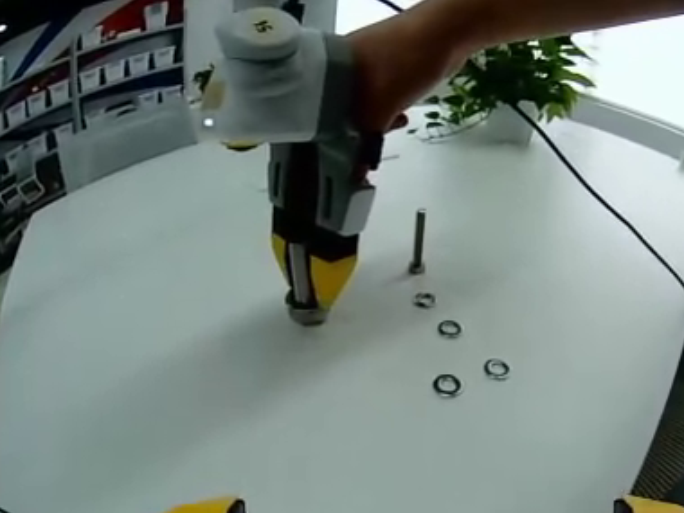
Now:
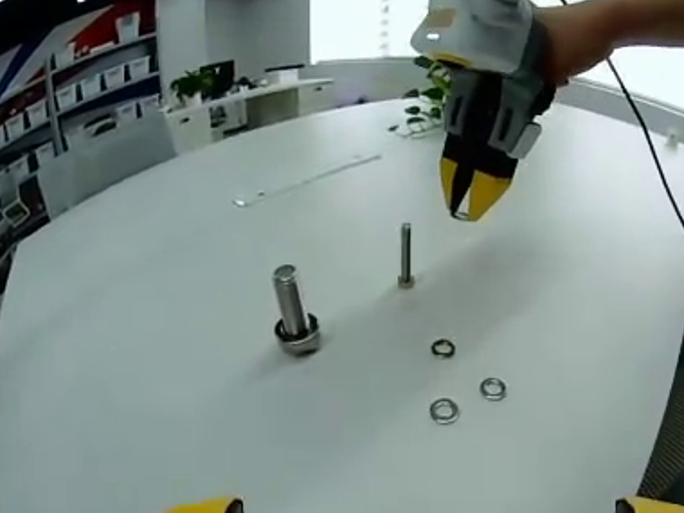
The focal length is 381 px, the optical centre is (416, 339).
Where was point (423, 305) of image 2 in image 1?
[433, 287]
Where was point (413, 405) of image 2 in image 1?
[416, 380]
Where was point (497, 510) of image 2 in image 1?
[496, 484]
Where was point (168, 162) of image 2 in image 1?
[185, 149]
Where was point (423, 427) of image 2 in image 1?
[426, 401]
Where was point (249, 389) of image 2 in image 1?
[253, 354]
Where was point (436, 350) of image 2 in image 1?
[442, 329]
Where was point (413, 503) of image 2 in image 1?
[410, 471]
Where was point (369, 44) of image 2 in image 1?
hidden
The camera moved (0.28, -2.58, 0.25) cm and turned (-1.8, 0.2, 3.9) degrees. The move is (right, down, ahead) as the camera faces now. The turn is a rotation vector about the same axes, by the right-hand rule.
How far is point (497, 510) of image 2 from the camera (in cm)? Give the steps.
Match in image 1: (496, 484)
Lens distortion: too large to triangulate
Depth by eye: about 19.8 cm
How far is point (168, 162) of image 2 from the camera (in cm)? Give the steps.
Match in image 1: (185, 149)
Lens distortion: too large to triangulate
Depth by eye: about 78.0 cm
